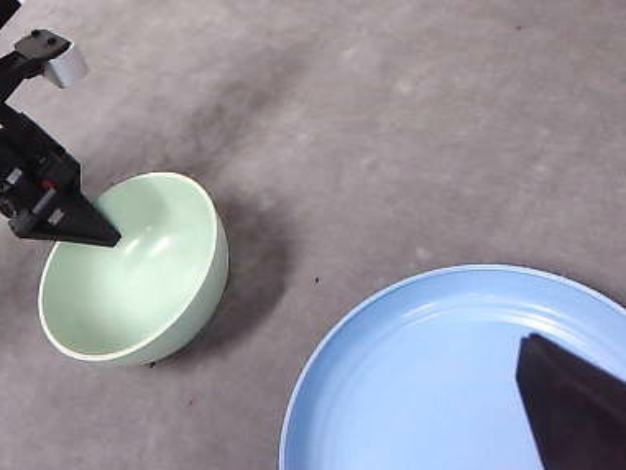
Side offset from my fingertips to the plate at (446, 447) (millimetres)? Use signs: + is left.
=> -103
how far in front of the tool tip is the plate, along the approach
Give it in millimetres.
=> 201
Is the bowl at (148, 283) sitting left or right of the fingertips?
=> left
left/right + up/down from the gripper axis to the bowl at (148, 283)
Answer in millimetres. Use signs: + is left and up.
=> 68, -184
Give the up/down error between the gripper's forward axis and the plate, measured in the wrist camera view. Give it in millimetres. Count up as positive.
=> -193
